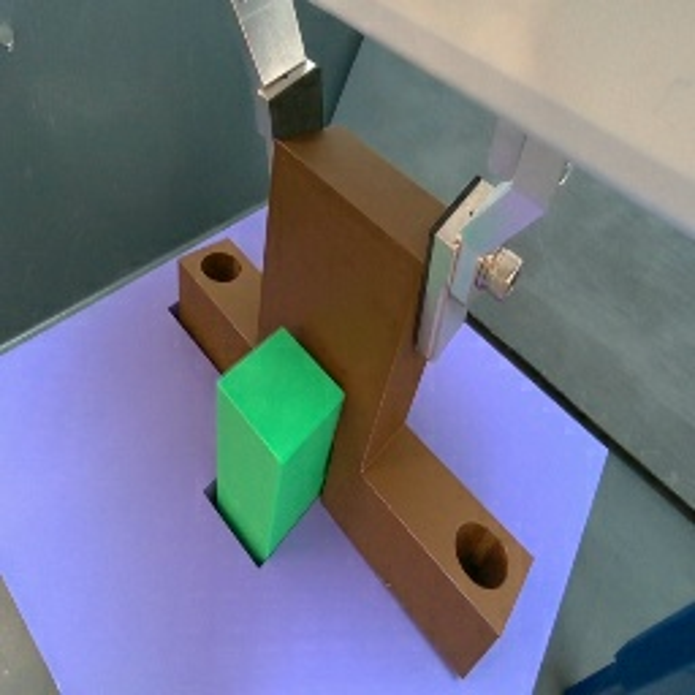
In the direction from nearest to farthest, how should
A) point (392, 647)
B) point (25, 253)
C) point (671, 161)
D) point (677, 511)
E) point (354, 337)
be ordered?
point (671, 161)
point (354, 337)
point (392, 647)
point (25, 253)
point (677, 511)

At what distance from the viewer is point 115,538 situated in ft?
0.509

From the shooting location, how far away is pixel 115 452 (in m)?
0.172

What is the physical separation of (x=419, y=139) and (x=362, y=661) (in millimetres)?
314

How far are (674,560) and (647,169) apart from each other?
0.975 feet

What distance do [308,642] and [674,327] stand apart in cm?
29.7

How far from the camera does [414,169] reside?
368mm

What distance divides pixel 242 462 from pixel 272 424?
20 mm

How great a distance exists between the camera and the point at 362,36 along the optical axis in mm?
396

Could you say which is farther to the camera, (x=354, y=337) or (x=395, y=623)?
(x=395, y=623)

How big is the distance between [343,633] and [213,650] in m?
0.046

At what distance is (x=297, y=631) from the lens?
0.499ft

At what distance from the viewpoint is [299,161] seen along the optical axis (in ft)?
0.426

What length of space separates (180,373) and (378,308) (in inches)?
4.53

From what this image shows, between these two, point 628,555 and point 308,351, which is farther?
point 628,555

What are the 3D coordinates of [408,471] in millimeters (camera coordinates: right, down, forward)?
(26, 36, 162)

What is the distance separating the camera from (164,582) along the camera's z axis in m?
0.151

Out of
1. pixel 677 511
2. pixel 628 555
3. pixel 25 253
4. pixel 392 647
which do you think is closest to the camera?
pixel 392 647

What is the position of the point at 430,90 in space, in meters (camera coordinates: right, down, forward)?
(0.078, -0.167, 0.365)

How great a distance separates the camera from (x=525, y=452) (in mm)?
218

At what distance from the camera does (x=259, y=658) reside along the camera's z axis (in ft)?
0.476

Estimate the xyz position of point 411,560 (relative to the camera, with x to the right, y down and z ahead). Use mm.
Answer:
(25, 56, 149)

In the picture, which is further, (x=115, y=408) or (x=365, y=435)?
(x=115, y=408)
